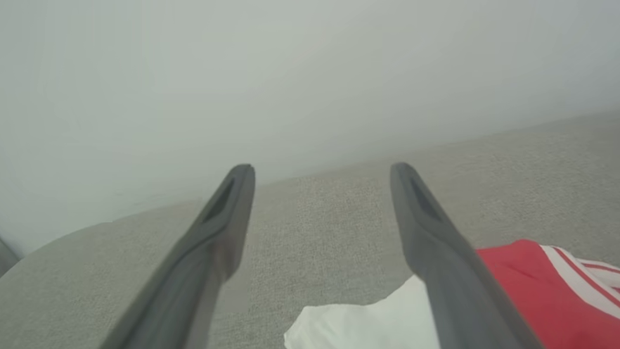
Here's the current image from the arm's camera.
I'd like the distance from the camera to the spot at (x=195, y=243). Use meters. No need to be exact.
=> 0.08 m
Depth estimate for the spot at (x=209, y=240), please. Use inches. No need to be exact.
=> 3 in
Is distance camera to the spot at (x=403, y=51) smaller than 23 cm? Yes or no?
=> No
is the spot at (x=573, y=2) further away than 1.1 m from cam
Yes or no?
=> No
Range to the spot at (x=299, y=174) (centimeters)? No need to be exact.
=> 65 cm
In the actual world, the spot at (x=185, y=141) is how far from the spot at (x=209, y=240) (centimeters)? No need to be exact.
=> 57 cm
